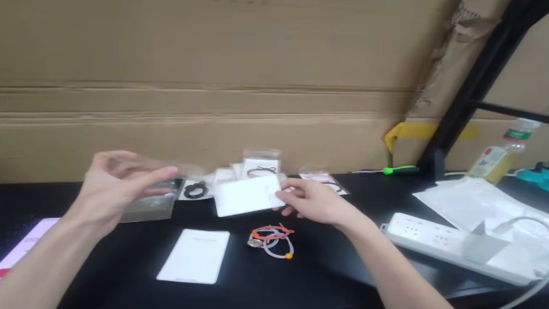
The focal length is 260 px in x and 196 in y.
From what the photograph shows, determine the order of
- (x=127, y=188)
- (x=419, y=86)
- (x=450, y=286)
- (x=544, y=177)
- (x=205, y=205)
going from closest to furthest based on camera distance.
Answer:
(x=127, y=188)
(x=450, y=286)
(x=205, y=205)
(x=419, y=86)
(x=544, y=177)

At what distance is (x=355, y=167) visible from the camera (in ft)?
2.060

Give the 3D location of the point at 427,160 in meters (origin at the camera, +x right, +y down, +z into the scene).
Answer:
(0.372, 0.024, 0.643)

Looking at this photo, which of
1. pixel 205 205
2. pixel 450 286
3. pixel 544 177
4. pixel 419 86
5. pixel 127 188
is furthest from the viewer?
pixel 544 177

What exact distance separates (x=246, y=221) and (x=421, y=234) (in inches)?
10.67

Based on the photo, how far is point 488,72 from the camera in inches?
21.48

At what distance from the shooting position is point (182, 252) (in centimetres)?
32.6

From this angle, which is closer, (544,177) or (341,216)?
(341,216)

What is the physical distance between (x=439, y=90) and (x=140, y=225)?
63.8 cm

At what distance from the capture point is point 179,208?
432 mm

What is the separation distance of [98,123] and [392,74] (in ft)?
1.833

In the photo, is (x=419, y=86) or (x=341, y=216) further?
(x=419, y=86)

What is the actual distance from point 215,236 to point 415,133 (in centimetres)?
52.7

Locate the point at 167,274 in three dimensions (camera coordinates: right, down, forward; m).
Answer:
(-0.131, 0.192, 0.288)

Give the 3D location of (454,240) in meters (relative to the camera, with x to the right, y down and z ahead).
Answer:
(0.266, 0.167, 0.363)

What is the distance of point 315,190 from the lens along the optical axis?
1.144 ft

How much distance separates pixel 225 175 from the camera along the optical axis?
0.516 meters

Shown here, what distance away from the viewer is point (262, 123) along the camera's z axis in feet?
1.775

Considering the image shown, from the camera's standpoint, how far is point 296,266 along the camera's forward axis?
0.318 metres

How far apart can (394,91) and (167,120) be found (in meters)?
0.460

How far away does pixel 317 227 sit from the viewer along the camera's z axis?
403 millimetres

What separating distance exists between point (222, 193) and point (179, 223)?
0.091 m
